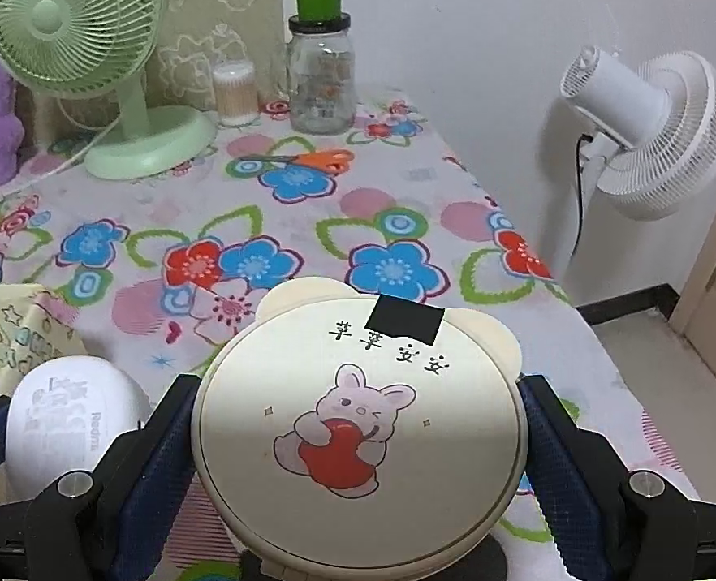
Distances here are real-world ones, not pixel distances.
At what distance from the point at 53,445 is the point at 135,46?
0.422 meters

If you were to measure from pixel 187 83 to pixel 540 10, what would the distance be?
55.1cm

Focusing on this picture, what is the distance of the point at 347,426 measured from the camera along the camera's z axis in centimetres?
10.2

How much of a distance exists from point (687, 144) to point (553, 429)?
658mm

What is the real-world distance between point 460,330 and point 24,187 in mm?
610

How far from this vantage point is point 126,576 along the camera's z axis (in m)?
0.066

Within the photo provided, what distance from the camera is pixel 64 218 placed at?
46.3 cm

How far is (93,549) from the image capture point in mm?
64

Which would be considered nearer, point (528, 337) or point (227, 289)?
point (528, 337)

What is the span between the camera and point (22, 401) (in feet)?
0.386

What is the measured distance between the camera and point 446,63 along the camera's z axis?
698mm

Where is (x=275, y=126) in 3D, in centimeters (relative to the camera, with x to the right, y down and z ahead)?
(-10.4, -20.5, 60.1)

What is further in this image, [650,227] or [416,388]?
[650,227]

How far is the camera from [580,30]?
694mm

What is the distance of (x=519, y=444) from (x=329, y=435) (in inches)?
1.57

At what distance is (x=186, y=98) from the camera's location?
2.114ft

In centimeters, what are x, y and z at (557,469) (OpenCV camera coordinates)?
(3.8, 3.5, 8.7)

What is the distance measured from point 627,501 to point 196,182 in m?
0.508

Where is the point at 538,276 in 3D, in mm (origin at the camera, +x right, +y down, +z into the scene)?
(148, -10, 392)

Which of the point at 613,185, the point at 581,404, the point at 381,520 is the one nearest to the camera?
the point at 381,520

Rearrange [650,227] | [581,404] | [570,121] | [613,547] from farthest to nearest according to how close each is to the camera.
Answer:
[650,227] > [570,121] > [581,404] > [613,547]

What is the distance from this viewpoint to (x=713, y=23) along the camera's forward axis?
712 millimetres

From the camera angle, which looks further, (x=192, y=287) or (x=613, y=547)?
(x=192, y=287)
